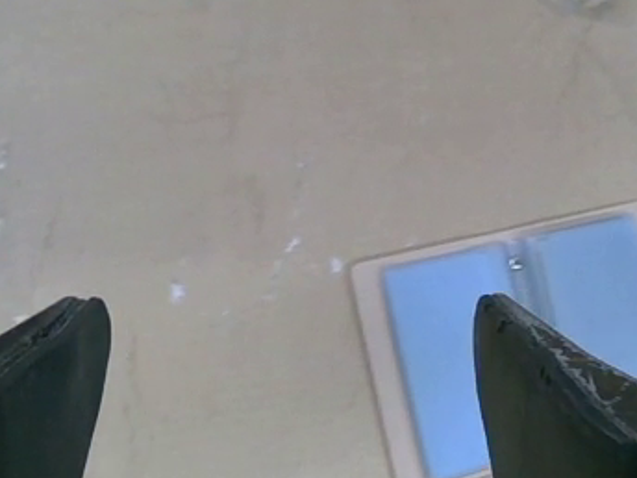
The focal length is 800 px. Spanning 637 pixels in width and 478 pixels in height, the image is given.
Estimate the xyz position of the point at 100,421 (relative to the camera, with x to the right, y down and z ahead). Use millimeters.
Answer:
(-89, 74, 332)

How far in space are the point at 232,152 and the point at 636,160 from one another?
20.4cm

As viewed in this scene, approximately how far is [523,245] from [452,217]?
0.037 meters

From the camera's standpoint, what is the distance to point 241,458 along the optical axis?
0.342 meters

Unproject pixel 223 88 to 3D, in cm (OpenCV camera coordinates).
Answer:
(-4.3, -6.9, 35.7)

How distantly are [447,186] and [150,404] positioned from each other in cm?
16.5

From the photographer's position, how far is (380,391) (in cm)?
35.7

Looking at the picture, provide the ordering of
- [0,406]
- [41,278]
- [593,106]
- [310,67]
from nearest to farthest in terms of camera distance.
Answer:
[0,406]
[41,278]
[310,67]
[593,106]

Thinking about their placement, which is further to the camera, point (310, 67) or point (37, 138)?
point (310, 67)

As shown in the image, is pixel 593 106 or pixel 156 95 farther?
pixel 593 106

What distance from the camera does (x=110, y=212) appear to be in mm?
341

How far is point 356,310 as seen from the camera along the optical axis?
1.179 feet

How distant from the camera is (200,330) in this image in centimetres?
34.4

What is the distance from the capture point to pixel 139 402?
0.336m

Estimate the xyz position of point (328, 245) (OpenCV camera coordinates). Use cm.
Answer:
(0.5, 0.2, 36.0)

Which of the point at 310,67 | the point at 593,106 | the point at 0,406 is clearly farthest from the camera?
the point at 593,106

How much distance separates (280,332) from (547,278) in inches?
5.09

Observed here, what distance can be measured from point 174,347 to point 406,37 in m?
0.180

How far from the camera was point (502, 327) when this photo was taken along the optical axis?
0.422 feet

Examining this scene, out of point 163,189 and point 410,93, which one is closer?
point 163,189

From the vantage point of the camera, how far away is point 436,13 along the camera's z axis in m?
0.384

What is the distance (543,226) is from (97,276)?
0.207 metres

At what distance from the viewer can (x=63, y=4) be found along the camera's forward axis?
0.346 meters
